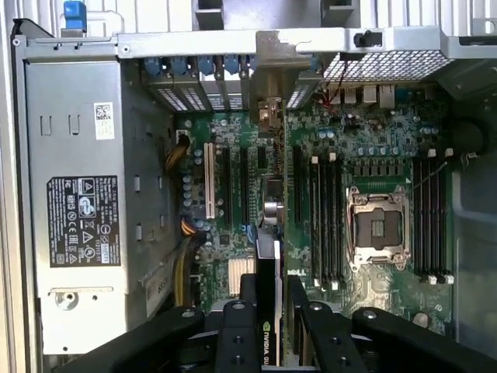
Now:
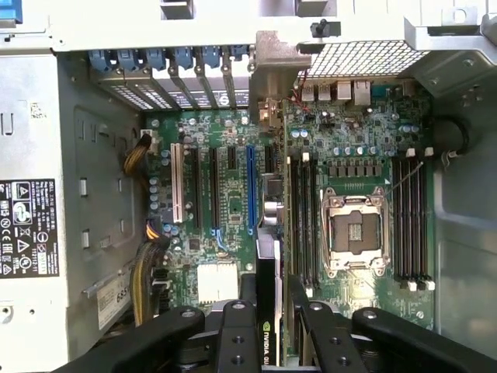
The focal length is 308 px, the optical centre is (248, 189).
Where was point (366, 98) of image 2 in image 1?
[390, 101]
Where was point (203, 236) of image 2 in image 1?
[233, 232]
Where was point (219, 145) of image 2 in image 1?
[249, 145]
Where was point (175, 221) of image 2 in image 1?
[207, 217]
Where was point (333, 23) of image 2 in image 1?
[376, 34]
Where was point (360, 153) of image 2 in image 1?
[383, 153]
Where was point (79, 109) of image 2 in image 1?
[134, 111]
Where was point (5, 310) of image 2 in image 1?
[70, 296]
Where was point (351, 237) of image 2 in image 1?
[374, 233]
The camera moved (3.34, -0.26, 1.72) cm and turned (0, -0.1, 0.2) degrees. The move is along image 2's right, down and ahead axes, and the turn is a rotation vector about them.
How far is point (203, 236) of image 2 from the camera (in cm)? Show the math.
Same point in image 1: (233, 232)
Lens distortion: small
Without the rotation = (233, 232) rotated by (0, 0.1, -0.2) degrees = (234, 232)
Shift in x = 234 - 203 = 31 px
Pixels from centre = 234 - 248 = -14 px
Depth = (focal length * move right - pixels from centre * move ahead) / shift = (308 * 3.34 - (-14) * 1.72) / 31 = (1028.72 - (-24.08)) / 31 = 1052.8 / 31 = 34.0 cm
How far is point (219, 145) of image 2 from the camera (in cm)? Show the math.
Same point in image 1: (249, 145)
Lens distortion: small
Without the rotation = (249, 145) rotated by (0, 0.1, -0.2) degrees = (249, 145)
Shift in x = 249 - 219 = 30 px
Pixels from centre = 249 - 248 = 1 px
Depth = (focal length * move right - pixels from centre * move ahead) / shift = (308 * 3.34 - 1 * 1.72) / 30 = (1028.72 - 1.72) / 30 = 1027 / 30 = 34.2 cm
